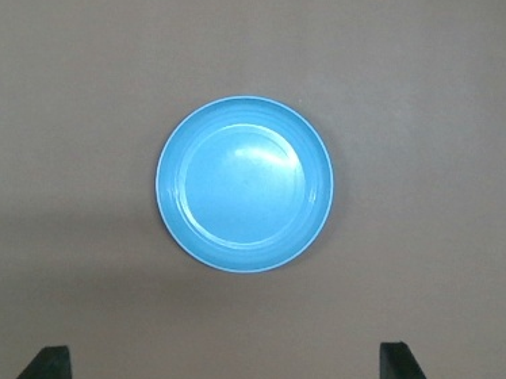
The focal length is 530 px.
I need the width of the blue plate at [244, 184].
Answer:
198 mm
